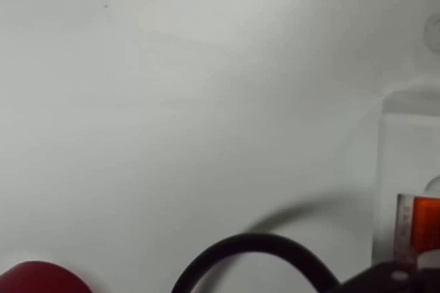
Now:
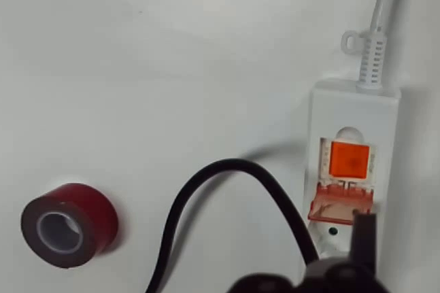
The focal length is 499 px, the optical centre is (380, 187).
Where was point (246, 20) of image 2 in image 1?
[267, 8]
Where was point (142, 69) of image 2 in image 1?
[116, 94]
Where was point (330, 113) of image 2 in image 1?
[415, 153]
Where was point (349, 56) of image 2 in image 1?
[437, 54]
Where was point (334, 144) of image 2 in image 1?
[419, 202]
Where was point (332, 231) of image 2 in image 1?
out of view
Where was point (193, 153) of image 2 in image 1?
[198, 214]
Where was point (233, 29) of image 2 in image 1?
[248, 25]
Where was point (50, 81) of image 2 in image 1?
out of view
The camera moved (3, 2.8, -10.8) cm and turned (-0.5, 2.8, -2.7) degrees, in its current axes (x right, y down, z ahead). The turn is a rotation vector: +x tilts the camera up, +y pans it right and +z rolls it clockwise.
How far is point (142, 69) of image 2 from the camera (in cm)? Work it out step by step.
Same point in image 1: (116, 94)
Lens distortion: small
Corrected for the turn = (116, 94) rotated by (0.5, -2.8, 2.7) degrees = (88, 74)
Shift in x = 88 - 142 = -54 px
Pixels from centre = 88 - 380 = -292 px
Depth = (focal length * move right - pixels from centre * move ahead) / shift = (499 * 3 - (-292) * (-10.8)) / (-54) = (1497 - 3153.6) / (-54) = -1656.6 / (-54) = 30.7 cm
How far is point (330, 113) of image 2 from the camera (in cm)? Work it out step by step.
Same point in image 1: (415, 153)
Lens distortion: small
Corrected for the turn = (415, 153) rotated by (0.5, -2.8, 2.7) degrees = (392, 150)
Shift in x = 392 - 330 = 62 px
Pixels from centre = 392 - 380 = 12 px
Depth = (focal length * move right - pixels from centre * move ahead) / shift = (499 * 3 - 12 * (-10.8)) / 62 = (1497 - (-129.6)) / 62 = 1626.6 / 62 = 26.2 cm
